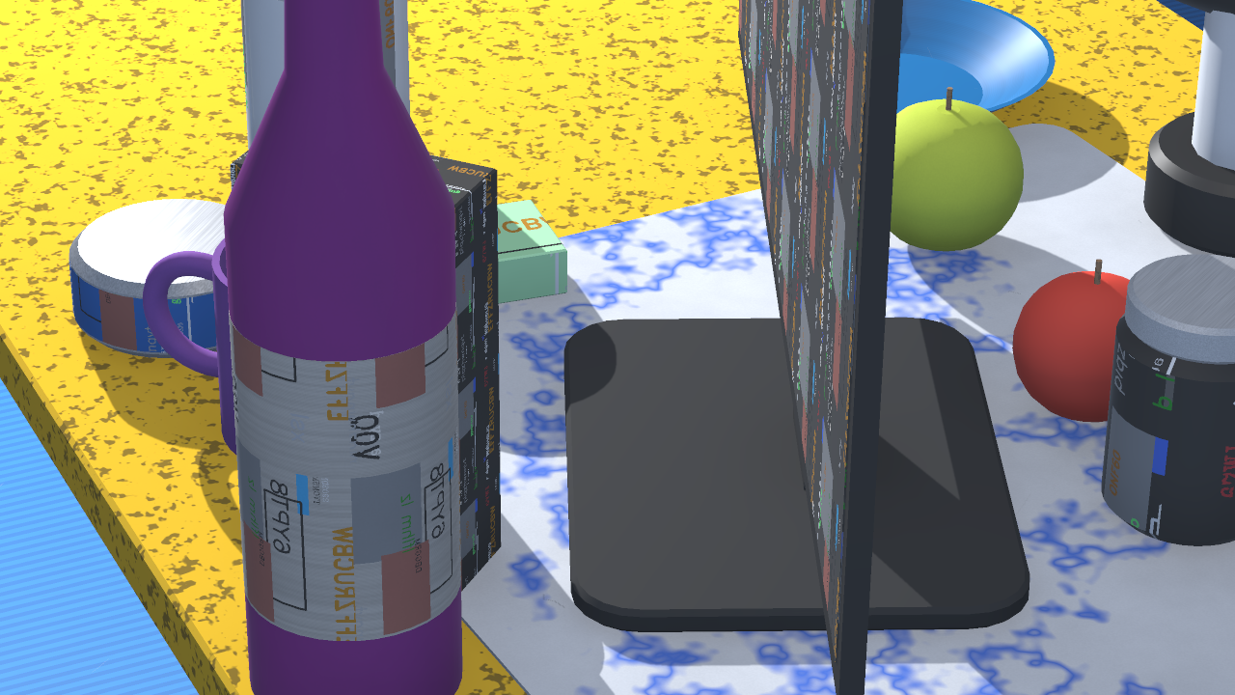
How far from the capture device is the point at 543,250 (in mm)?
1412

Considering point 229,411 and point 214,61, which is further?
point 214,61

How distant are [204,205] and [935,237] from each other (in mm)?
316

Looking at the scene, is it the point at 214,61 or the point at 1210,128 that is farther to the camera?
the point at 214,61

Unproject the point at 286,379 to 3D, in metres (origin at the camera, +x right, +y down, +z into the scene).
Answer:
(-0.109, 0.011, 1.081)

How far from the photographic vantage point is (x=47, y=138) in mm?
1555

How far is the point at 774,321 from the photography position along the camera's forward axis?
4.538 feet

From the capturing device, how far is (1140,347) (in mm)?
1227

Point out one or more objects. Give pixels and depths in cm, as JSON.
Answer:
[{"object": "monitor", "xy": [721, 410], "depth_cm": 132.0}]

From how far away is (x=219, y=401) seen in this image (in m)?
1.34

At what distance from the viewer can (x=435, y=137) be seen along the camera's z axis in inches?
61.39

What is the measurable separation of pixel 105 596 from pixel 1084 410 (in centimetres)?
145.6

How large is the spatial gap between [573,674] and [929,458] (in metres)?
0.19

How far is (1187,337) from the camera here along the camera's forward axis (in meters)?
1.21

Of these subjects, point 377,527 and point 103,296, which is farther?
point 103,296

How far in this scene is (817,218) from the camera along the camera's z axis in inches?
42.99

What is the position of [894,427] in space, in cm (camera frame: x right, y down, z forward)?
(11.0, 3.2, 131.0)

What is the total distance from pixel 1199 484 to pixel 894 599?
127mm
